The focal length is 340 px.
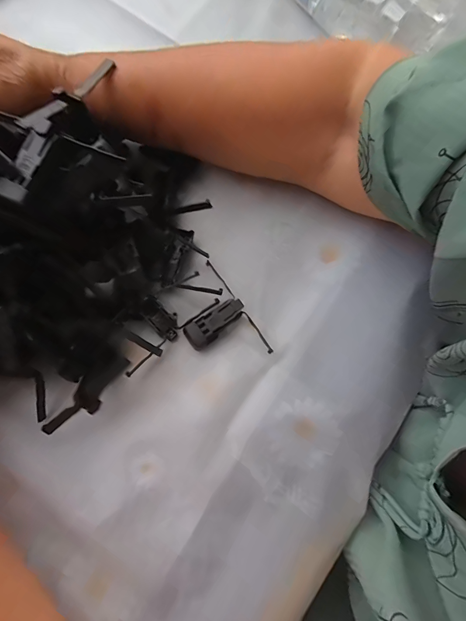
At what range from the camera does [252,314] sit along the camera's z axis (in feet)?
0.881

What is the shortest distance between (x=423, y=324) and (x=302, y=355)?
9.6 cm

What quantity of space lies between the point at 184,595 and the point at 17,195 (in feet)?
0.850

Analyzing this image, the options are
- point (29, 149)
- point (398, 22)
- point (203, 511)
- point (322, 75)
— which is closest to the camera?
point (29, 149)

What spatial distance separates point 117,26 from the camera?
306 mm

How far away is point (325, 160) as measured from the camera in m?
0.243

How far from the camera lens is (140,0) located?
311 millimetres

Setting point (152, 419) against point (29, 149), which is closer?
point (29, 149)

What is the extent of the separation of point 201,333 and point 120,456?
4.05 inches

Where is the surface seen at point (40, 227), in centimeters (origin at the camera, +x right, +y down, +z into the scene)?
(-11.2, -4.8, 19.5)

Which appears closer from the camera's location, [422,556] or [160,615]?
[422,556]

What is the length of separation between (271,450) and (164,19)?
38.0 centimetres

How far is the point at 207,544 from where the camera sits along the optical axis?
22.6 centimetres

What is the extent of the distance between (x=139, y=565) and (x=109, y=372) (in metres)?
0.129

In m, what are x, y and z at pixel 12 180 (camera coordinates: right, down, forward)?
(-0.113, -0.066, 0.173)

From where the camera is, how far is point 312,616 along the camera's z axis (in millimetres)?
277

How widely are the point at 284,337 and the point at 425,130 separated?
157mm

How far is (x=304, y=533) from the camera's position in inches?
8.84

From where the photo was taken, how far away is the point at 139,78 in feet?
0.723

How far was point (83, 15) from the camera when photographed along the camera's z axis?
1.012 feet

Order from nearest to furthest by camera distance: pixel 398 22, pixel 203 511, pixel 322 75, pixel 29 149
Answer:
pixel 29 149 < pixel 322 75 < pixel 203 511 < pixel 398 22

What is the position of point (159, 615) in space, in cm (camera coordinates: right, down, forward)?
(-4.7, 19.4, 21.1)
